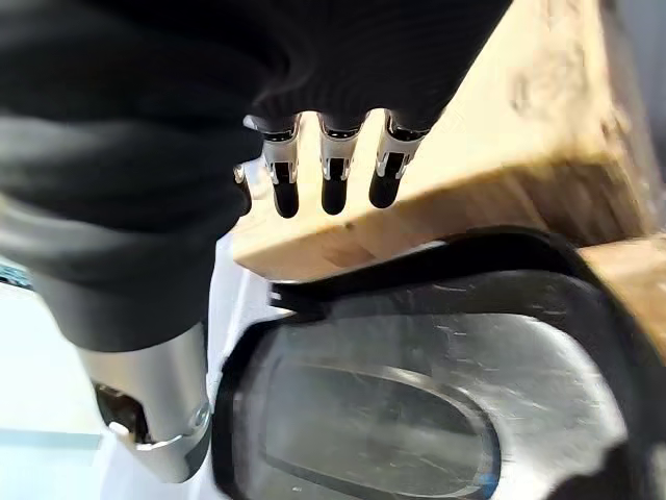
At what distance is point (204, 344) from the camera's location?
74 mm

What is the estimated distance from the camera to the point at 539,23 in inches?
5.56

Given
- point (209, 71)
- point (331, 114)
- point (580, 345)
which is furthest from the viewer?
point (580, 345)

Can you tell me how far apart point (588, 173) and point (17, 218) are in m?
0.163

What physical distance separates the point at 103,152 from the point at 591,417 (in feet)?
0.487

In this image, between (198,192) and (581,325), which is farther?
(581,325)

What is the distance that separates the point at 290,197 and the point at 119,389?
0.362 ft

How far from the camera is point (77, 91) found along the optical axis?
40 millimetres

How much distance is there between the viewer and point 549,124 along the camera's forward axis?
0.409ft

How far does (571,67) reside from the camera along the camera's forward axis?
0.126m

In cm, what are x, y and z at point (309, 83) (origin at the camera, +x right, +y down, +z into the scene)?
(-0.2, -3.8, 6.9)

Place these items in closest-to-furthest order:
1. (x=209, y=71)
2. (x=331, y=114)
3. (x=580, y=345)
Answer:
(x=209, y=71) → (x=331, y=114) → (x=580, y=345)

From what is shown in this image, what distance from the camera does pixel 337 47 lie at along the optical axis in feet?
0.190

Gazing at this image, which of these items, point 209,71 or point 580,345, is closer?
point 209,71

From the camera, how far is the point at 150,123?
0.045 meters

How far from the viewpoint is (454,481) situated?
0.127 metres

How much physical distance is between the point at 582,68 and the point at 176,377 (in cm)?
17.1

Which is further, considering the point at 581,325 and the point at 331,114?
the point at 581,325

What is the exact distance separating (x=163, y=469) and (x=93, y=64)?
0.085 metres

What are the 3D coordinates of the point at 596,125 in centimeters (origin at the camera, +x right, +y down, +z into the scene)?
(9.7, -4.9, 11.4)

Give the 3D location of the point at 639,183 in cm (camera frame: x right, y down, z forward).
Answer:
(12.0, -3.0, 12.1)

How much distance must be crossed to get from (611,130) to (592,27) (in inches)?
1.85

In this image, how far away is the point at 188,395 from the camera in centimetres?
7.4
